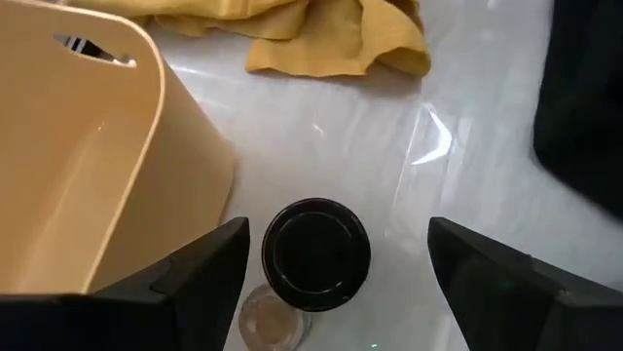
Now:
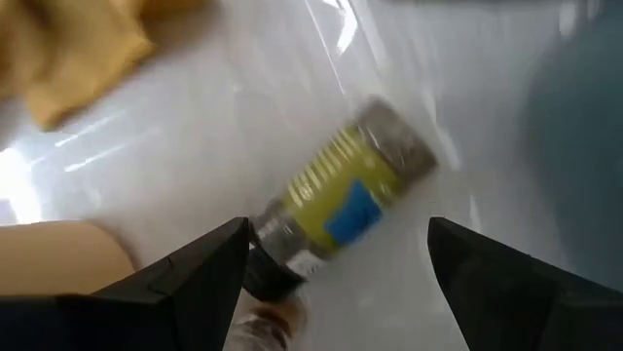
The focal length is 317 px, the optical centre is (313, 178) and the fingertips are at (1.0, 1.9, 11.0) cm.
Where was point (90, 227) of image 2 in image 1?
[227, 144]
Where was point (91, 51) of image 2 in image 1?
[317, 50]
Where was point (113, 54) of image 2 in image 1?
[332, 62]
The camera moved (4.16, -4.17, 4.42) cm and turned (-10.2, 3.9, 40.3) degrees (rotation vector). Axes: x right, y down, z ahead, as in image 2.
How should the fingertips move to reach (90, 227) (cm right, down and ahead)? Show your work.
Match in image 1: (227, 144)
Lens distortion: small
Corrected for the turn = (227, 144) rotated by (10.2, -3.9, -40.3) degrees = (182, 163)
Disparity in x = 182 − 90 = 92 px
Pixels from centre = 182 − 313 = -131 px
Depth = (focal length × move right − pixels from centre × move ahead) ÷ disparity = (317 × 4.16 − (-131) × 4.42) ÷ 92 = (1318.72 − (-579.02)) ÷ 92 = 1897.74 ÷ 92 = 20.6 cm
Right of the camera ≈ -14.7 cm
Down from the camera ≈ 3.3 cm
Offset = (right, down, depth) − fingertips = (-14.7, 3.3, 20.6) − (1.0, 1.9, 11.0) = (-15.7, 1.4, 9.6) cm
Would the fingertips close on that exact spot? no
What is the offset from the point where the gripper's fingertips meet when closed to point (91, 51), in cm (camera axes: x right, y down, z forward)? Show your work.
Match in image 1: (317, 50)
Lens distortion: small
Corrected for the turn = (317, 50) rotated by (10.2, -3.9, -40.3) degrees = (184, 21)
Disparity in x = 184 − 91 = 93 px
Pixels from centre = 184 − 313 = -129 px
Depth = (focal length × move right − pixels from centre × move ahead) ÷ disparity = (317 × 4.16 − (-129) × 4.42) ÷ 93 = (1318.72 − (-570.18)) ÷ 93 = 1888.9 ÷ 93 = 20.3 cm
Right of the camera ≈ -14.5 cm
Down from the camera ≈ -8.3 cm
Offset = (right, down, depth) − fingertips = (-14.5, -8.3, 20.3) − (1.0, 1.9, 11.0) = (-15.5, -10.2, 9.3) cm
Would the fingertips close on that exact spot? no
